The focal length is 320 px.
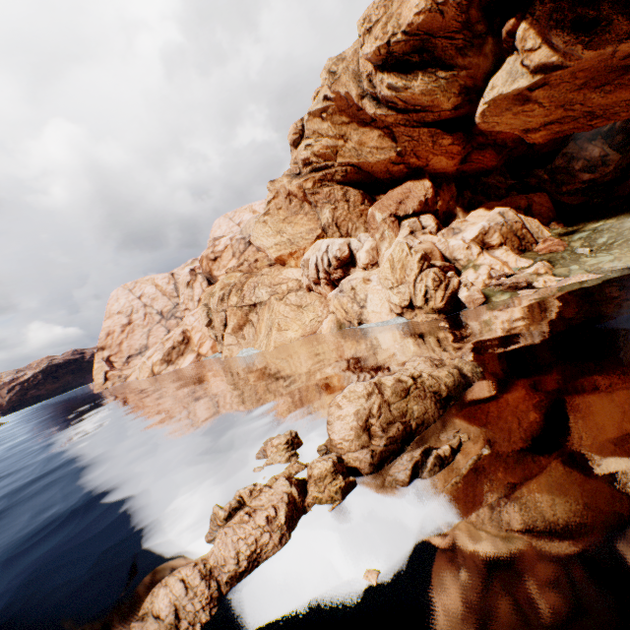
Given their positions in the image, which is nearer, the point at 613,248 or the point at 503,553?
the point at 503,553

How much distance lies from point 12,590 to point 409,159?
162ft

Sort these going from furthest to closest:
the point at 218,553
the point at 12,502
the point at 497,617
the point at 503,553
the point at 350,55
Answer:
the point at 350,55, the point at 12,502, the point at 218,553, the point at 503,553, the point at 497,617

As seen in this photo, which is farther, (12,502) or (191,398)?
(191,398)

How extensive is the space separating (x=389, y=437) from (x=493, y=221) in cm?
3275

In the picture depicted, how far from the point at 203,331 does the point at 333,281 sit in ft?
120

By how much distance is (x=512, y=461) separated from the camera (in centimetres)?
980

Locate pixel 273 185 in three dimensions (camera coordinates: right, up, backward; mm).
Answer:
(-7624, 23590, -57406)

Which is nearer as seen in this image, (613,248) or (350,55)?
(613,248)

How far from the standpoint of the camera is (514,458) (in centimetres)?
989

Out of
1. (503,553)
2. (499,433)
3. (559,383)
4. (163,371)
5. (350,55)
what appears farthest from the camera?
(163,371)

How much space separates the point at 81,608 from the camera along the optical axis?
394 inches

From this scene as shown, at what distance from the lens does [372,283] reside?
134 ft

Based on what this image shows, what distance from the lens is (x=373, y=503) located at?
10094mm

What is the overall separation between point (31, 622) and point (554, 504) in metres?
16.2

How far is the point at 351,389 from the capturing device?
1327 centimetres

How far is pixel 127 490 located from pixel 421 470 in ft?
52.9

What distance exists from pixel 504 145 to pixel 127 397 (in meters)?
66.1

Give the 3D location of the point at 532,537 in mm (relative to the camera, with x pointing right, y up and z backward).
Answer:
(5023, -5159, -7289)

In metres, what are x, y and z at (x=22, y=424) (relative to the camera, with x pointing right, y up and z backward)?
(-62.46, -23.41, -67.19)

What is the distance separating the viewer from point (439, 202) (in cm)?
4328

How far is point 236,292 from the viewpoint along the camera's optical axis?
199ft

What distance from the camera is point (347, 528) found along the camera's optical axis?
9.48 metres
